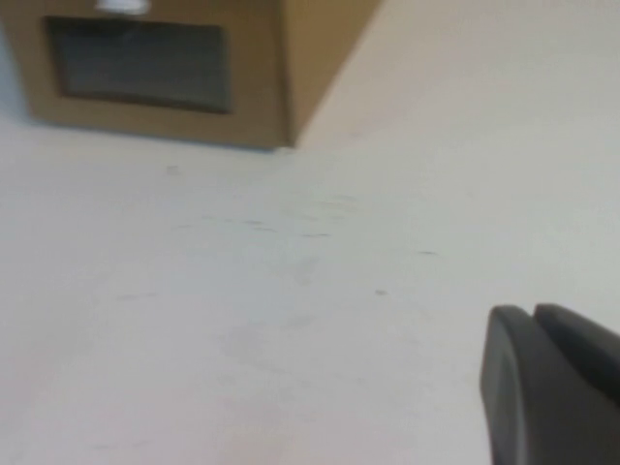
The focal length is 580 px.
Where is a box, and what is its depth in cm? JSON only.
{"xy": [220, 72], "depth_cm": 54.1}
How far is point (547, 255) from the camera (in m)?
0.456
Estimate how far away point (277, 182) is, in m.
0.546
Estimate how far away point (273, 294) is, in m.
0.451
